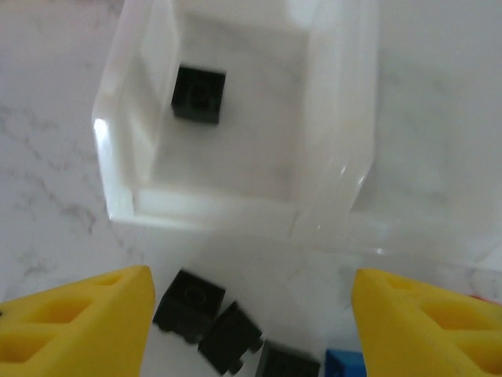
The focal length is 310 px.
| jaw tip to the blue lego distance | 11.9 centimetres. |
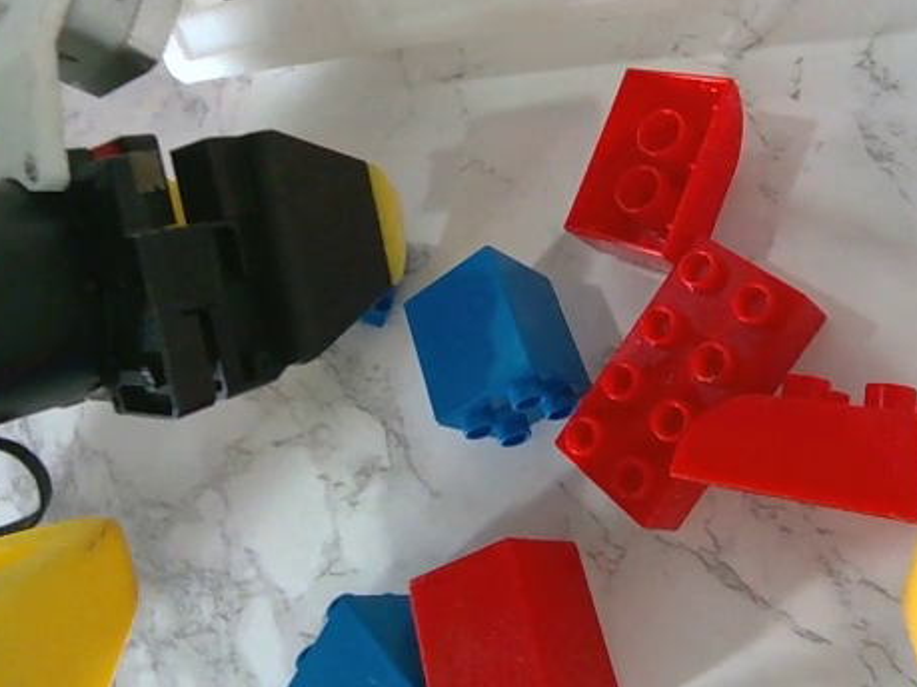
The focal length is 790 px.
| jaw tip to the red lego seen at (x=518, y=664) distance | 9.1 centimetres. |
